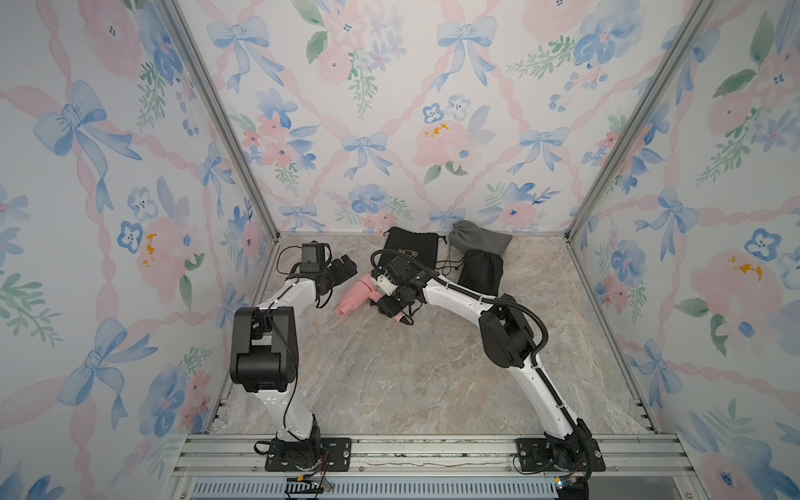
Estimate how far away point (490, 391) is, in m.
0.857
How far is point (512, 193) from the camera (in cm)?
112.7
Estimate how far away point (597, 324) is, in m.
0.994
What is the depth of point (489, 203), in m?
1.153
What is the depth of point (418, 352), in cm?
92.8
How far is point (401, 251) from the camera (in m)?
1.162
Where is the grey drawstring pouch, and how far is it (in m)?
(465, 236), 1.127 m
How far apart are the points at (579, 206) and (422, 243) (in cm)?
60.4
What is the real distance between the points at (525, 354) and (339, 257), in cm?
55.6
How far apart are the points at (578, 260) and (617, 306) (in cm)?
25.2
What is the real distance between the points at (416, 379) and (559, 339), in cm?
46.1
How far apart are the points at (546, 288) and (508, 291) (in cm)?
13.3
